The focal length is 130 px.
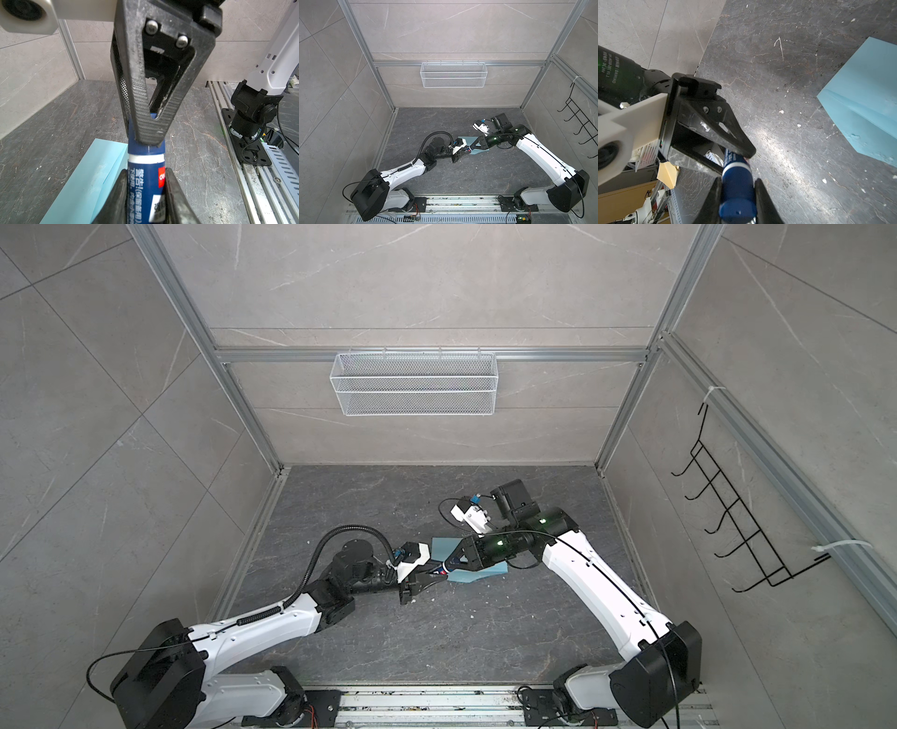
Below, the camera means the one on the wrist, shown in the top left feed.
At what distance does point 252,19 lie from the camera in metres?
0.464

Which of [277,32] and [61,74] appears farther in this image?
[61,74]

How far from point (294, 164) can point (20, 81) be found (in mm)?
892

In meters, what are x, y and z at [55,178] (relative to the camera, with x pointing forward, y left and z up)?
(0.314, 0.233, -0.153)

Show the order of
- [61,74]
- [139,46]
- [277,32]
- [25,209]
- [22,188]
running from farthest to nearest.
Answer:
[61,74], [22,188], [25,209], [277,32], [139,46]

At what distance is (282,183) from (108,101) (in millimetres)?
571

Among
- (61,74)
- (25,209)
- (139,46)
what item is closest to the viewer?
(139,46)

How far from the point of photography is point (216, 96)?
21.37 inches

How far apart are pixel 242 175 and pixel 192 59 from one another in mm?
341

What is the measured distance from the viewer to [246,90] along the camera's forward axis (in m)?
0.303

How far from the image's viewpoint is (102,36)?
2.006ft

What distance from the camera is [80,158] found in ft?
1.152

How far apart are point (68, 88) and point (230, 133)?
0.773 meters

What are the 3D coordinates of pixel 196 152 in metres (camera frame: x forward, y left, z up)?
(0.351, -0.129, -0.102)

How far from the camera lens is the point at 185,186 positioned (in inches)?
11.46

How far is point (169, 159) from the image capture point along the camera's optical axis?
339mm

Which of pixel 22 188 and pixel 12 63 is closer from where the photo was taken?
pixel 22 188

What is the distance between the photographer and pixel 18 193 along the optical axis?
0.292 meters

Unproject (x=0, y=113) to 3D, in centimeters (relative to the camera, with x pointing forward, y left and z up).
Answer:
(42.5, 51.5, -0.3)

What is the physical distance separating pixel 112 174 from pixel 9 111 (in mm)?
462

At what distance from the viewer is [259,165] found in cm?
31.9

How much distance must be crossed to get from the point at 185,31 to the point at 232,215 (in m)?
0.321

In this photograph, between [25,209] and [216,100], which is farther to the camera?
[216,100]
